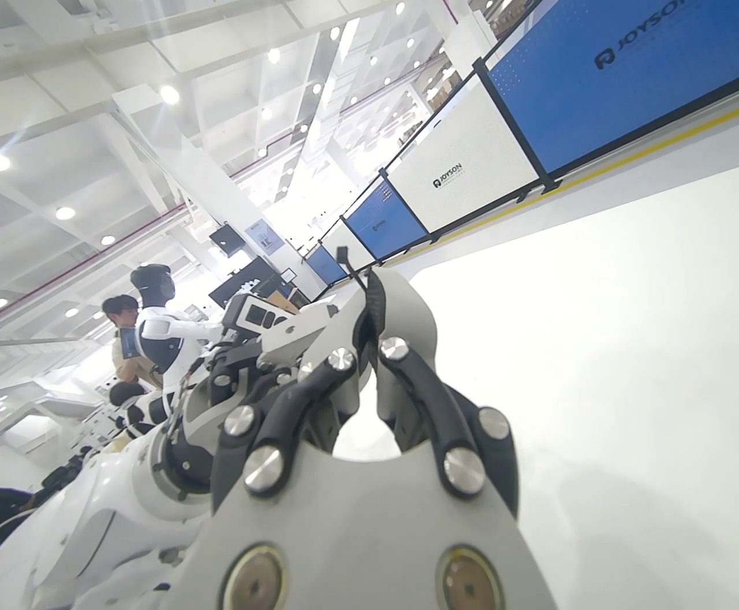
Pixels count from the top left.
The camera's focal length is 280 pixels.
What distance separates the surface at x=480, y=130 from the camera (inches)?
87
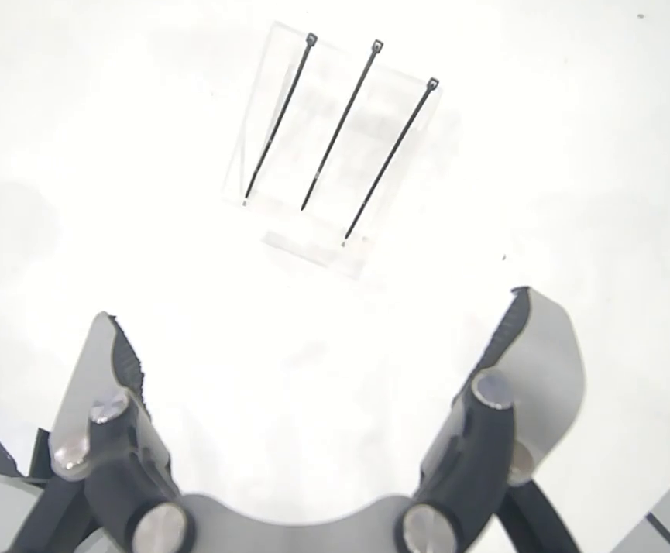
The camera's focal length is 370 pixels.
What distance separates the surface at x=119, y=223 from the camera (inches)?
9
